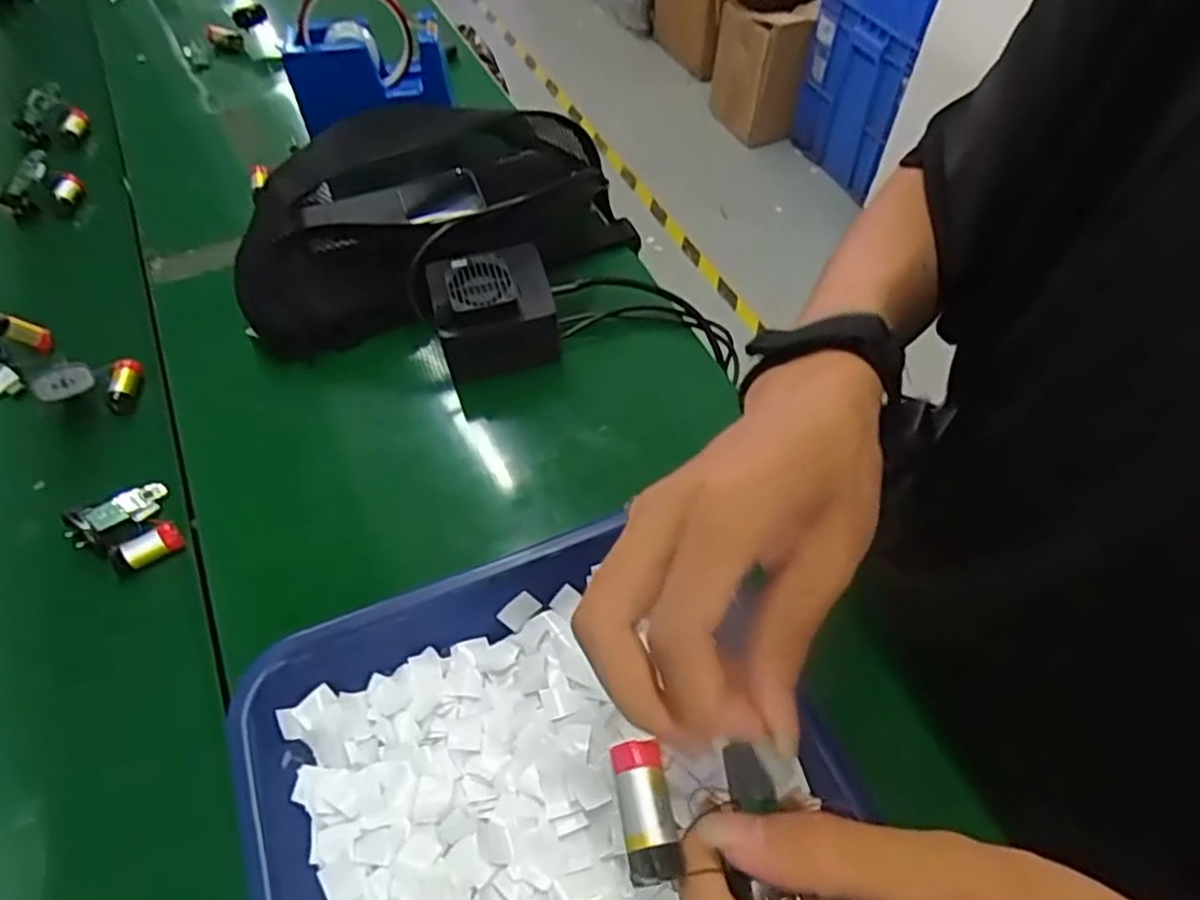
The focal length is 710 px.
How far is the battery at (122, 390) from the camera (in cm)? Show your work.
Edges: (128, 358), (121, 415)
Real size ≈ 3.8 cm
Apparent size = √((128 − 121)² + (415 − 358)²) = 57 px
Distance from the camera = focal length × real size / apparent size = 710 × 3.8 / 57 = 47.3 cm
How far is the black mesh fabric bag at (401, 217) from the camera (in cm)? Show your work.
Edges: (233, 277), (599, 154)
Real size ≈ 28.0 cm
Apparent size = √((599 − 233)² + (277 − 154)²) = 386 px
Distance from the camera = focal length × real size / apparent size = 710 × 28.0 / 386 = 51.5 cm
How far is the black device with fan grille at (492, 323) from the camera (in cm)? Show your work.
Edges: (479, 253), (508, 374)
Real size ≈ 8.1 cm
Apparent size = √((508 − 479)² + (374 − 253)²) = 124 px
Distance from the camera = focal length × real size / apparent size = 710 × 8.1 / 124 = 46.4 cm
